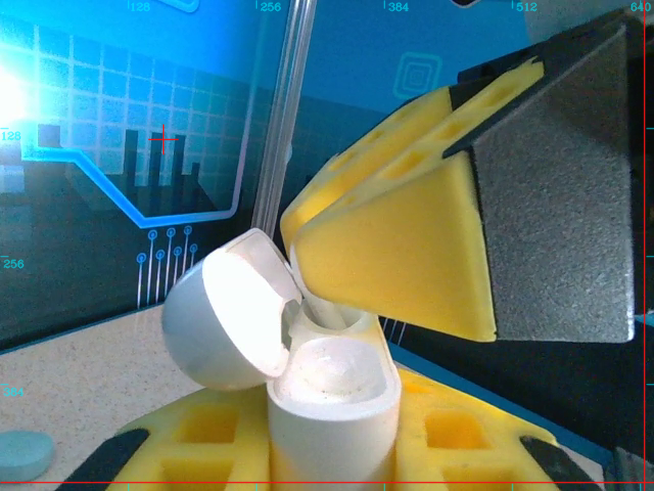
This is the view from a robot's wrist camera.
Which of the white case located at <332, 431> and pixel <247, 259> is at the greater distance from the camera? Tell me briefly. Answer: My answer is pixel <247, 259>.
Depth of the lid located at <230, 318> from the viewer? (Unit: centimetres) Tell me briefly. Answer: Somewhere near 5.7 cm.
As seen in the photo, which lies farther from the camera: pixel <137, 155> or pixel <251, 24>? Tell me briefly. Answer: Pixel <251, 24> is farther.
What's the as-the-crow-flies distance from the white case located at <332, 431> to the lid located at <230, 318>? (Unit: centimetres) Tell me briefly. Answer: About 2.1 cm.
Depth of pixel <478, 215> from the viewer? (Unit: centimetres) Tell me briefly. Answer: Pixel <478, 215> sits about 6.4 cm away.
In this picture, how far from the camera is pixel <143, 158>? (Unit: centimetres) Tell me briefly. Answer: I'd estimate 61.0 cm.
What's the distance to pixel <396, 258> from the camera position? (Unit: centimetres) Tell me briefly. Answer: Maybe 7.2 cm.
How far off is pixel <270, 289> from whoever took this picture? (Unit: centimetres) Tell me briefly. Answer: 7.6 cm or so.
